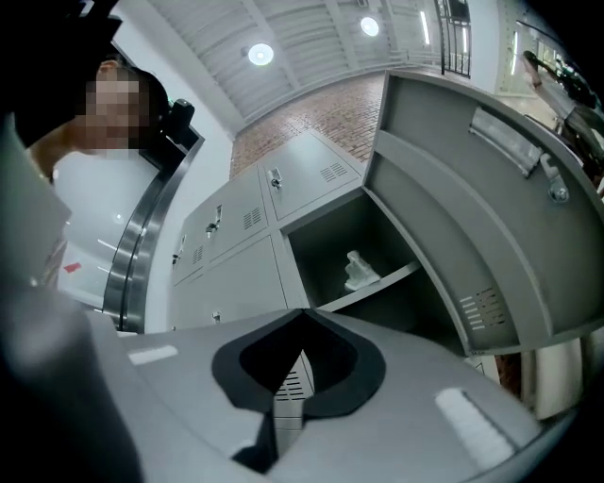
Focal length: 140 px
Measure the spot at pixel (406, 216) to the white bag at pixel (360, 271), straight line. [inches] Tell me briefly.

Somewhere around 5.7in.

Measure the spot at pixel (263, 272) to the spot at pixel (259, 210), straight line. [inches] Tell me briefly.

Somewhere around 8.0in.

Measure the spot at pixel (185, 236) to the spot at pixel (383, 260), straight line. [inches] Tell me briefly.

Somewhere around 34.9in.

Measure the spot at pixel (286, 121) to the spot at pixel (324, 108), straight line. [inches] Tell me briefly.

Somewhere around 24.2in.

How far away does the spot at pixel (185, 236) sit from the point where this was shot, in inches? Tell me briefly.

Roughly 24.0in from the viewpoint.

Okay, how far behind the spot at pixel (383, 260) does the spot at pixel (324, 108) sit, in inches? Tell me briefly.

by 44.4in

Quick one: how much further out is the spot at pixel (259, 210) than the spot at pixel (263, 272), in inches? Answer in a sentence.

It's 4.3in deeper.

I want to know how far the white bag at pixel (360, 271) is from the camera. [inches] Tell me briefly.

Maybe 11.6in.

